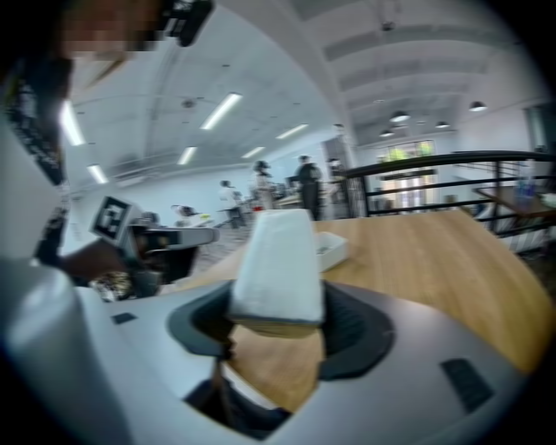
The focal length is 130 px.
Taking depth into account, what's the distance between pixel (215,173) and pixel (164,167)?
~7.0 ft
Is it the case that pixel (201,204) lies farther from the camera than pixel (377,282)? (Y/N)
Y
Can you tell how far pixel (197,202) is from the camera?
~15.7 ft
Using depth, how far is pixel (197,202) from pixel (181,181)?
~3.6 ft
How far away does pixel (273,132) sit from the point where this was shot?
~16.3 ft
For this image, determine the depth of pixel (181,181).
~14.5 ft
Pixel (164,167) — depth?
~12.9 ft
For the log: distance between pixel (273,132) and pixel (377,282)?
~19.8 ft
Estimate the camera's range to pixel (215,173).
~17.8 ft
